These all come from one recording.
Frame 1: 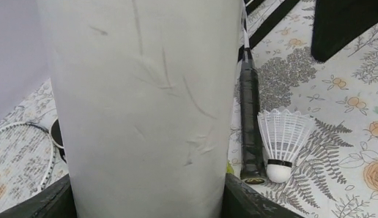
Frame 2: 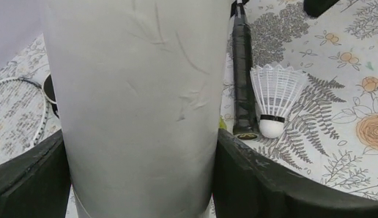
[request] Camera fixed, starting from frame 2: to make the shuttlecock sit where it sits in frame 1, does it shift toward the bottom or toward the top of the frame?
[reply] Toward the bottom
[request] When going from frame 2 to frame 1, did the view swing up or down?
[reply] Up
